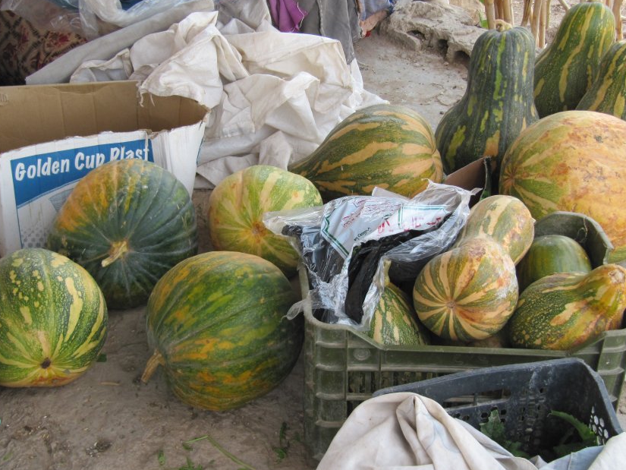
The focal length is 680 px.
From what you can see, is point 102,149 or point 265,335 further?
point 102,149

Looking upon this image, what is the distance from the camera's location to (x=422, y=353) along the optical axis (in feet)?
5.76

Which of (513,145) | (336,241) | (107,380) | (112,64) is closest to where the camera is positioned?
(336,241)

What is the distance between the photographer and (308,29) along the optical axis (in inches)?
162

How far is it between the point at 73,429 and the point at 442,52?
13.2 ft

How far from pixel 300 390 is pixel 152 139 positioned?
3.96ft

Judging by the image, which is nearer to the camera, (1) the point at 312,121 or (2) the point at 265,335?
(2) the point at 265,335

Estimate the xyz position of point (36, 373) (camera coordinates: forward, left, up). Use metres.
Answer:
(1.99, 0.80, -0.40)

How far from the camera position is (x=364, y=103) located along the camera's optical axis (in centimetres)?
396

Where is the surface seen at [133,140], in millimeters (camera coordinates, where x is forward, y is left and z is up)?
(2755, 719, 378)

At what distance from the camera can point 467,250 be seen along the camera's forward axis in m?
1.77

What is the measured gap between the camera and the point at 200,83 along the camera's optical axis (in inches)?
130

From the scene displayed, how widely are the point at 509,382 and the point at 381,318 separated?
38cm

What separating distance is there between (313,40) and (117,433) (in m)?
2.28

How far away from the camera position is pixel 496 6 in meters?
4.18

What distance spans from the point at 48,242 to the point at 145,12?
1565mm

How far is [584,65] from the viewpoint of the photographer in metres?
3.14

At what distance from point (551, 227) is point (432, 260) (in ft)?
2.19

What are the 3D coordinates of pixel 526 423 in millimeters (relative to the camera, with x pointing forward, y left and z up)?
(1738, -547, -483)

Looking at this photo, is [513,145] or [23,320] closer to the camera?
[23,320]

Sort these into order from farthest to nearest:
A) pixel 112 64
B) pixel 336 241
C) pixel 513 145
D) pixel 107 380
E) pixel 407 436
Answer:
pixel 112 64
pixel 513 145
pixel 107 380
pixel 336 241
pixel 407 436

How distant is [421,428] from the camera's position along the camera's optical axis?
1442 mm

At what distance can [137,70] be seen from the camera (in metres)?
3.36
